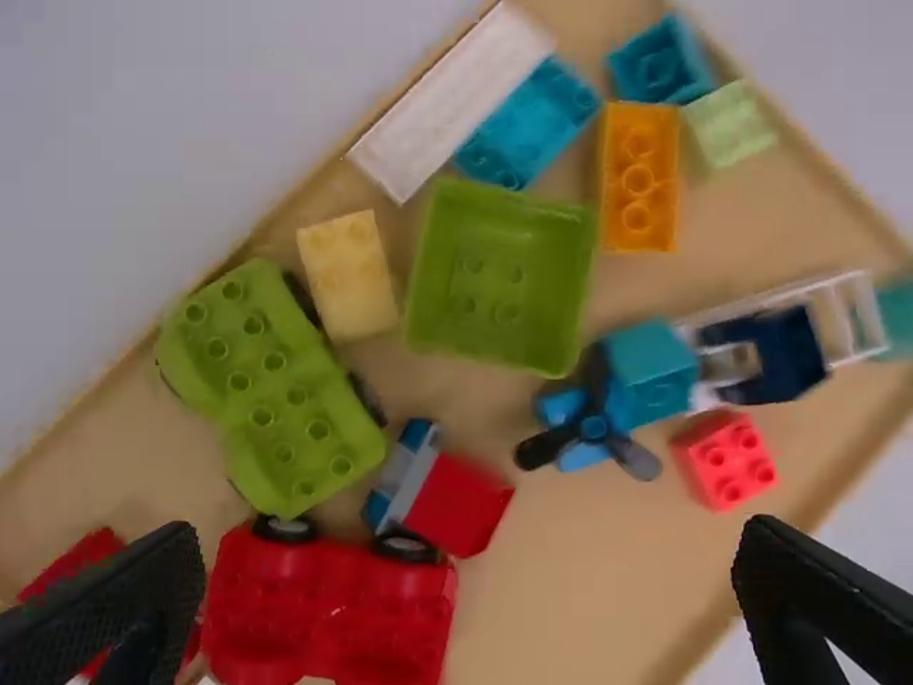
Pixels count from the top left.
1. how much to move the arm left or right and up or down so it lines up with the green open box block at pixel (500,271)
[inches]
right by 0.5 in and up by 0.0 in
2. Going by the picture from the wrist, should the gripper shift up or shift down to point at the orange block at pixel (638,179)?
up
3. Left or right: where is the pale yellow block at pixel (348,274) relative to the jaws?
left
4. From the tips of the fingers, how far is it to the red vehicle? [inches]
5.8 in
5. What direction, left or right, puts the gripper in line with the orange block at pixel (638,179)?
right
